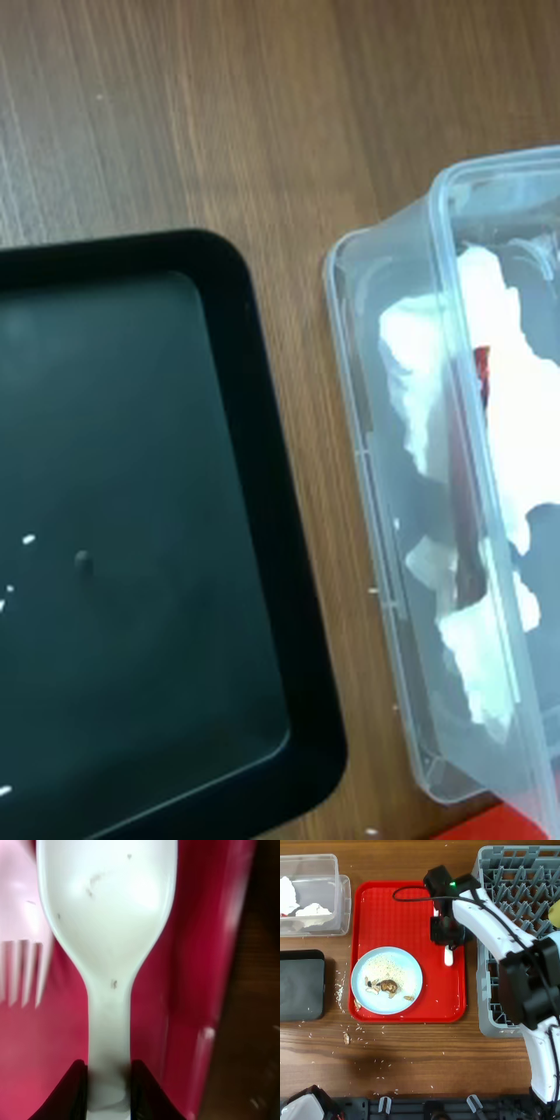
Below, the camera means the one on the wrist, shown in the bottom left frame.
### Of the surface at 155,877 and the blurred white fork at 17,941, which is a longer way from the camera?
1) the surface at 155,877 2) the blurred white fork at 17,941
2)

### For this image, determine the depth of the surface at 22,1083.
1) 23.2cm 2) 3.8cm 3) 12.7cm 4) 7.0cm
3)

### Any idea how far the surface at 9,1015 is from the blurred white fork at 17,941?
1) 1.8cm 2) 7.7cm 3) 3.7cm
3)

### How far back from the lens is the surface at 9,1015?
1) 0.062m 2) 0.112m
2)

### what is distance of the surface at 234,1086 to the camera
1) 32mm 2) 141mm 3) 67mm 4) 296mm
2)

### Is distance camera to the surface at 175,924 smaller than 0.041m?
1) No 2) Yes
1)

